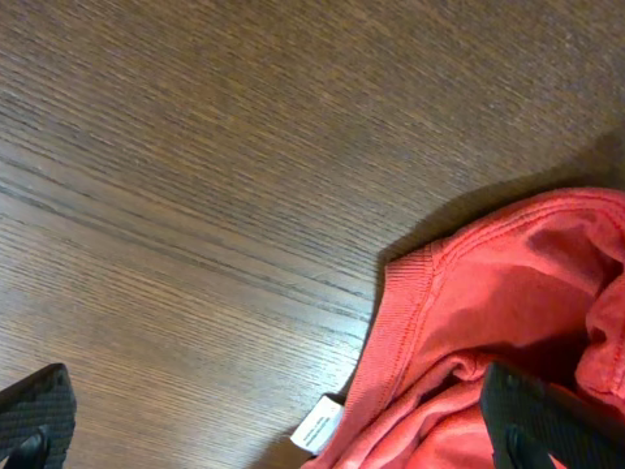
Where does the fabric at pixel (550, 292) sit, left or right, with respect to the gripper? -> Right
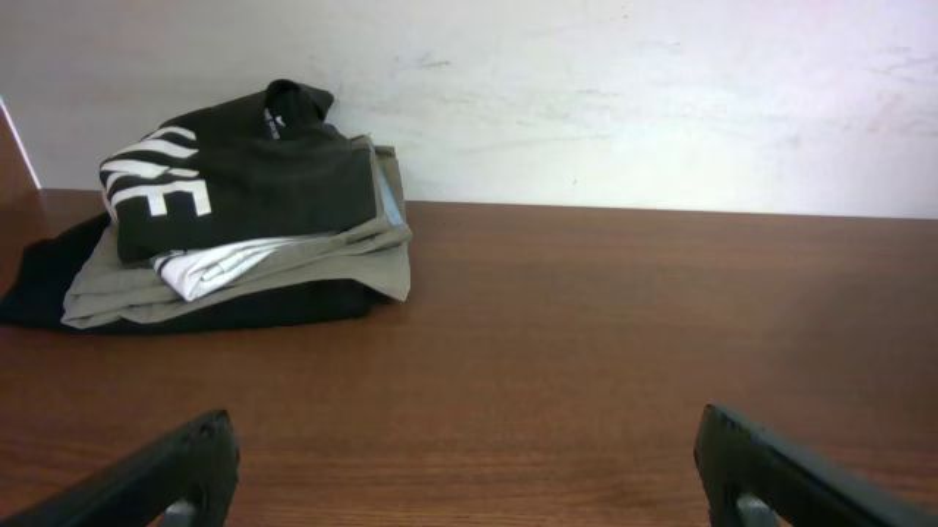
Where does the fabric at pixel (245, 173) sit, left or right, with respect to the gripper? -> Left
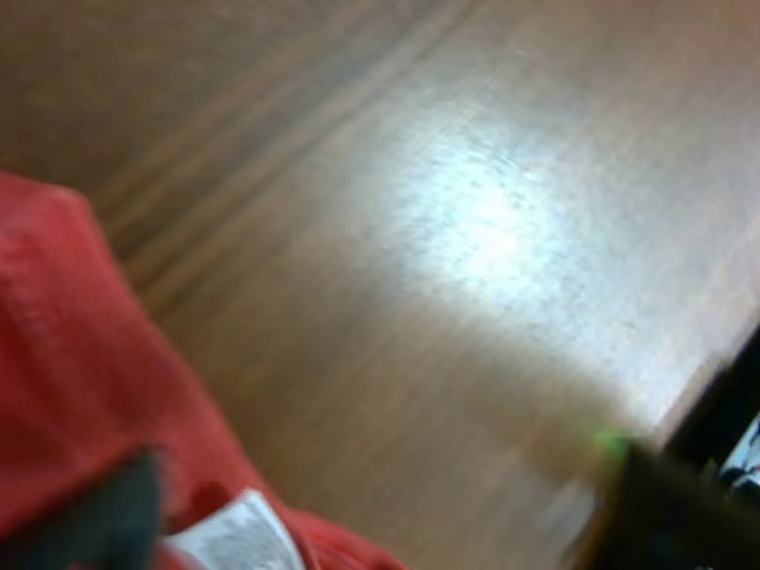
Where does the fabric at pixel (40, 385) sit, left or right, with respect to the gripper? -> Left
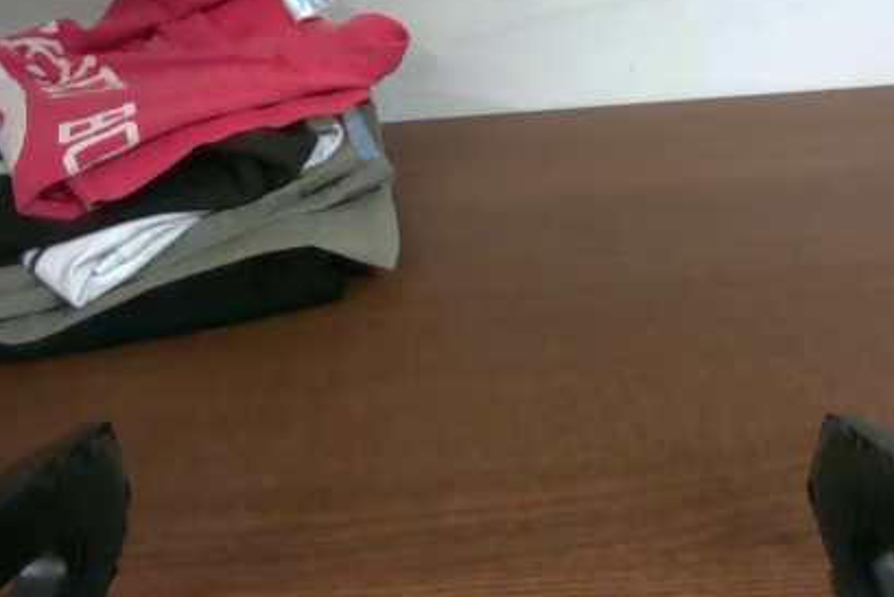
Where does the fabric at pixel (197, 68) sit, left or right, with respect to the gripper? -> Left
